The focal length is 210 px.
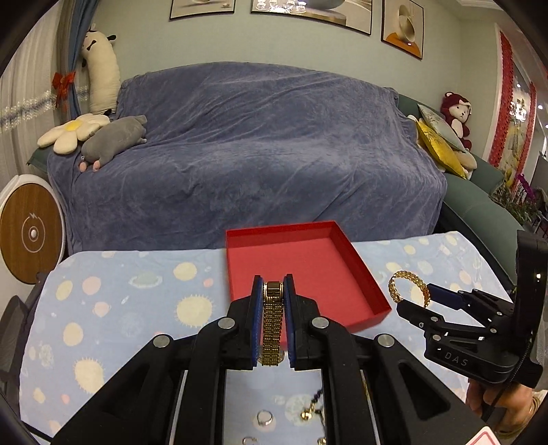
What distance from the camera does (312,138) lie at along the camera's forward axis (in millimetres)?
1079

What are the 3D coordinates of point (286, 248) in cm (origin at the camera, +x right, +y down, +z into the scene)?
(2.3, 3.8, 44.6)

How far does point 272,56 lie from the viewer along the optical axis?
1110 mm

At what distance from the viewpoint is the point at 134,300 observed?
1.006 feet

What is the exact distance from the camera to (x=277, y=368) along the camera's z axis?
0.831ft

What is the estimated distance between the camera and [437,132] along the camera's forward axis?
1.114 m

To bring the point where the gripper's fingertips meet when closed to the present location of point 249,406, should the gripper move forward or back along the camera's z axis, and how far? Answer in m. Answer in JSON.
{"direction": "forward", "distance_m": 0.073}

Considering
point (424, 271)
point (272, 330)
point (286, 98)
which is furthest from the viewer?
point (286, 98)

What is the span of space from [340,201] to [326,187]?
0.309ft

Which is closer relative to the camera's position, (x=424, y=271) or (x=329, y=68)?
(x=424, y=271)

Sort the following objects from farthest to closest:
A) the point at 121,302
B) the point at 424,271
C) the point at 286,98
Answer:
the point at 286,98 > the point at 424,271 > the point at 121,302

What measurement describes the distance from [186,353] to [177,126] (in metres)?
1.273

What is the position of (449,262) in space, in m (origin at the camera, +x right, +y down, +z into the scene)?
(0.484, 0.089, 0.439)

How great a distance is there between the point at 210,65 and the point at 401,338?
159.8cm

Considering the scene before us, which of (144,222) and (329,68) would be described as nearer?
(144,222)

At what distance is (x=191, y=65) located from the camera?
0.999 meters

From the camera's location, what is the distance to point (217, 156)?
844mm

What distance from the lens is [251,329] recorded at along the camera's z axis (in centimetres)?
7.2

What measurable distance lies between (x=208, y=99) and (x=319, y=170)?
775mm

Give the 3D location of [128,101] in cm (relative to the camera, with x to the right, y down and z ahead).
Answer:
(-99.1, -86.9, 98.0)

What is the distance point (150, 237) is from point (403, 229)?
125.4cm

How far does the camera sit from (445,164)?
3.374ft

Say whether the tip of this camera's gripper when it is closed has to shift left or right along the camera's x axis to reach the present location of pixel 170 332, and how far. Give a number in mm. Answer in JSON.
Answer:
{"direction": "left", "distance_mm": 164}

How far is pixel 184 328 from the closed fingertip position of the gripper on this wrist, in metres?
0.241

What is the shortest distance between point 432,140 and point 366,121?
0.502 meters

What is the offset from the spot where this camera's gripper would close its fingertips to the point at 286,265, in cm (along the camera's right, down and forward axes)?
(2.2, 3.4, 28.1)

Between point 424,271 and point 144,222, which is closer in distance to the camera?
point 424,271
